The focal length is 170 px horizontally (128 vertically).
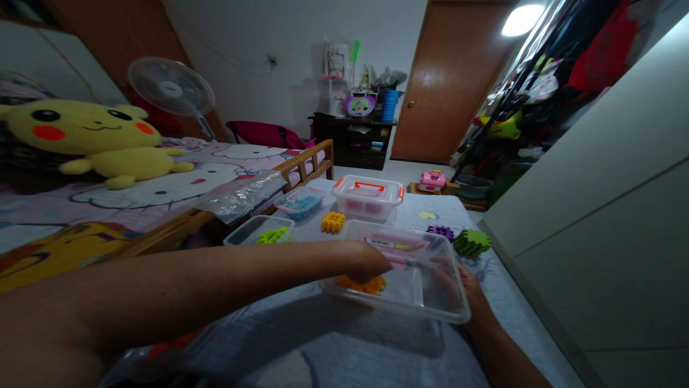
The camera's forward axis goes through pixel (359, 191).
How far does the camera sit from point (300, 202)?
18.63 inches

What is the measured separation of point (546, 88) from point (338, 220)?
175.0 centimetres

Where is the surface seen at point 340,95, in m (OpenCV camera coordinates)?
(-0.197, -1.357, 1.781)

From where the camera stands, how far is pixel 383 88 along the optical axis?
1.69 meters

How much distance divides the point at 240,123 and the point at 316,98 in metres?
1.06

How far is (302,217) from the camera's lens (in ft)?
1.56

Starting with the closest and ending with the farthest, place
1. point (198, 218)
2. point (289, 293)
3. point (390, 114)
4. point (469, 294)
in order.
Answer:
1. point (469, 294)
2. point (289, 293)
3. point (198, 218)
4. point (390, 114)

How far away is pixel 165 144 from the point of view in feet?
3.70

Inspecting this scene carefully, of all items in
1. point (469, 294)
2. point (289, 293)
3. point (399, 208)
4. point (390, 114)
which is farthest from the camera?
point (390, 114)

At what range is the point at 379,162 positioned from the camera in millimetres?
2064

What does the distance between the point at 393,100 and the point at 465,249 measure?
5.936 feet

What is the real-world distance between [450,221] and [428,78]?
2.22 metres

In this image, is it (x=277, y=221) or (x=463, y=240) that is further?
(x=277, y=221)

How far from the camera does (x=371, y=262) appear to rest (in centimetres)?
22.1

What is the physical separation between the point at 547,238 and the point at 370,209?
90.2 cm

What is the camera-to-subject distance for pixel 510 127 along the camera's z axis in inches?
54.75

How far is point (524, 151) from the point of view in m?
1.22

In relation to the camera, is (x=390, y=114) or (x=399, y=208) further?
(x=390, y=114)

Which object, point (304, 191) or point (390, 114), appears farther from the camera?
point (390, 114)

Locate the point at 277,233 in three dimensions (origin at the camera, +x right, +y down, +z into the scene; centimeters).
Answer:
(-17.5, 12.2, 36.0)

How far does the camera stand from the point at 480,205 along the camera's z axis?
1.43 m

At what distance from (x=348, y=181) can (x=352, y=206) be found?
0.11 m

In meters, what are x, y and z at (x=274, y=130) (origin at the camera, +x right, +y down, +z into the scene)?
(-0.604, -0.578, 1.192)
